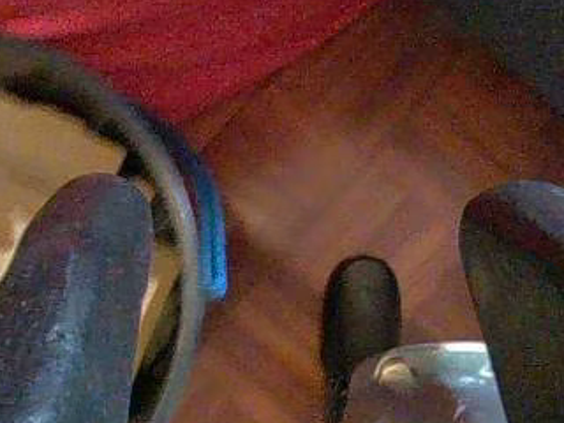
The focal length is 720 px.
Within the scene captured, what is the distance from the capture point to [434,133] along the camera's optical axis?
682mm

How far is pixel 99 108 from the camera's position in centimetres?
41.3

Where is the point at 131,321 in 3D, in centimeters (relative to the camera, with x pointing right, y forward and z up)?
(-1.8, 8.4, -1.3)

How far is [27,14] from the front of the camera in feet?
1.255

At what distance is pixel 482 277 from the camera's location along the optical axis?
0.333 ft

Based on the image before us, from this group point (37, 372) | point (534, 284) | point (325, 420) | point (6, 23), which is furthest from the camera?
point (325, 420)

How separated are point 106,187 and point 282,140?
582 millimetres

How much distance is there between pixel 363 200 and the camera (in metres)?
0.673

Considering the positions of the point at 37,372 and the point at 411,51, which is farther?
the point at 411,51

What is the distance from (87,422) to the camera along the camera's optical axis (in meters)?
0.066

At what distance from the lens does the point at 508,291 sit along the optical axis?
92 mm

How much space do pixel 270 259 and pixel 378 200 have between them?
0.379 feet

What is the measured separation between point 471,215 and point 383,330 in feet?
1.718

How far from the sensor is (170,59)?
47.5 centimetres

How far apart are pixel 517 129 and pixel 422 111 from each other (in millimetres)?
93

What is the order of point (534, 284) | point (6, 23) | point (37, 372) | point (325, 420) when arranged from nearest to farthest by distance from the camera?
point (37, 372) → point (534, 284) → point (6, 23) → point (325, 420)

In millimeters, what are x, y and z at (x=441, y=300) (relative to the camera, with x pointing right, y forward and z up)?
(145, 671, -82)

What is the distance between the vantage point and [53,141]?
0.442 m

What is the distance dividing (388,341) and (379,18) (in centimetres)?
30.4

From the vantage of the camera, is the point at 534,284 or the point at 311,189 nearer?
the point at 534,284

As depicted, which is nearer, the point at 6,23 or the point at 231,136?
the point at 6,23

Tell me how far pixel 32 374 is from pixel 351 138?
627mm

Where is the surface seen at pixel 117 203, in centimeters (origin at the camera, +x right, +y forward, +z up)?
(-2.1, 9.0, 0.1)
